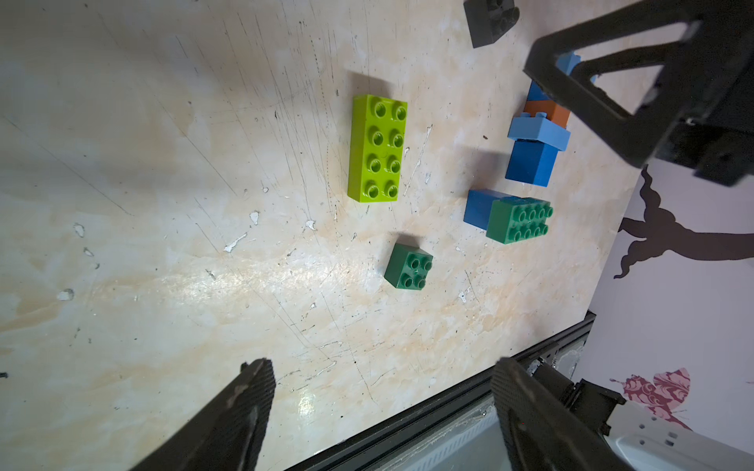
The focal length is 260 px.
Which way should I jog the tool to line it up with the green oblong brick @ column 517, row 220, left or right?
right
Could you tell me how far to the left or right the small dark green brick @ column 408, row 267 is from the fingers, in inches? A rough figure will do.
right: 1 in
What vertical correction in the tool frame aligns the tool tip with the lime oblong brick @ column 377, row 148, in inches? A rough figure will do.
up: 2 in
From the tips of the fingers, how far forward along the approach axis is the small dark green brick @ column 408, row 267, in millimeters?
120 mm
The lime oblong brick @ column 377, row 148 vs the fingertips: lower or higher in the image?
higher
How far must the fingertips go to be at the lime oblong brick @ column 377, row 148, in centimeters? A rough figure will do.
12 cm
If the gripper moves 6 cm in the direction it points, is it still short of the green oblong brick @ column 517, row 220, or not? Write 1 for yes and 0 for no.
1
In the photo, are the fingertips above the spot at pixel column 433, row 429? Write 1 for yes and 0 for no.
1
